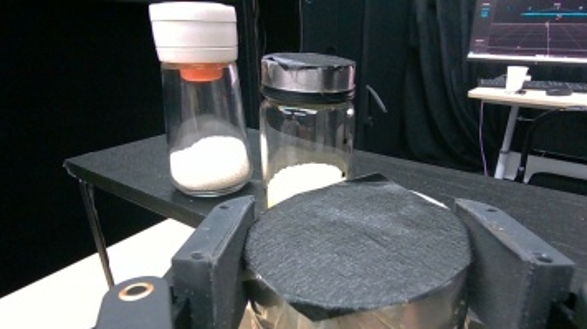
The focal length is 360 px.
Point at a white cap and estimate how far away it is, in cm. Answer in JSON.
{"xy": [194, 27], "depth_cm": 22.9}
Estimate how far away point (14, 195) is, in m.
1.048
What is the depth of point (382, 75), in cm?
185.4
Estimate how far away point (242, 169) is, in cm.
28.4
